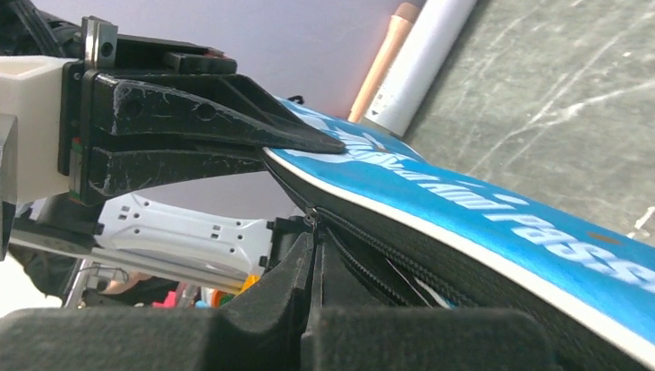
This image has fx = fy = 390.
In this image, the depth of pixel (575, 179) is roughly 34.1 cm.
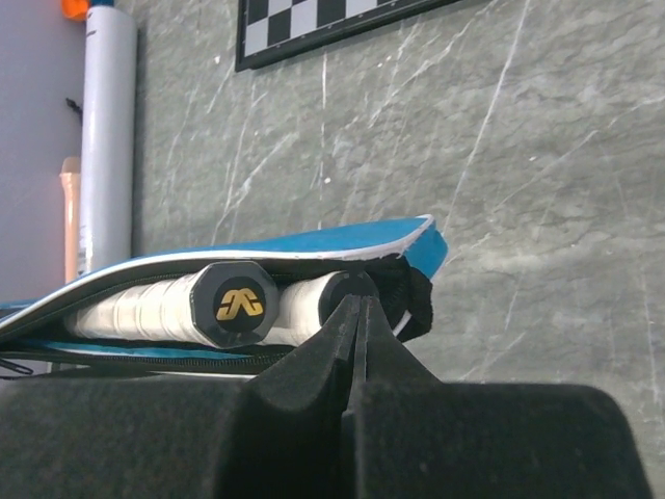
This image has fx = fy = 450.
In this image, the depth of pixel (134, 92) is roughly 69.9 cm.
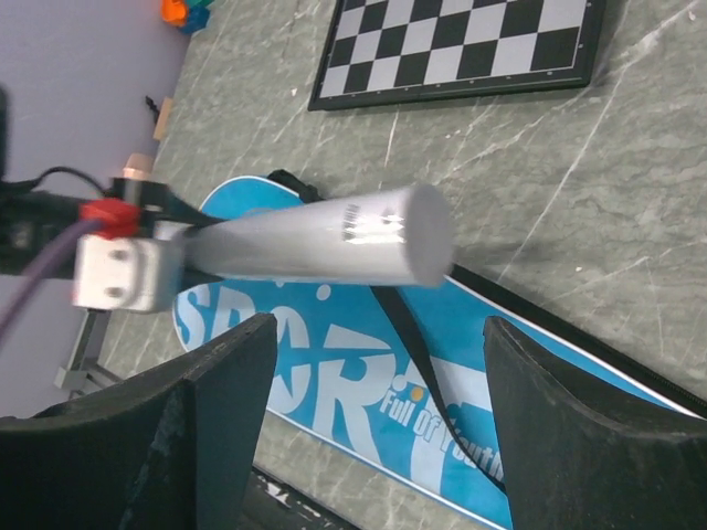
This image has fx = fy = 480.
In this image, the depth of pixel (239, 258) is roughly 35.7 cm.
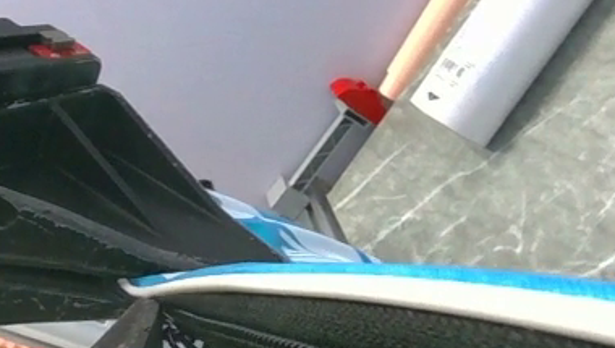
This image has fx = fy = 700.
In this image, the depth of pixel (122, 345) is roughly 10.8 cm.
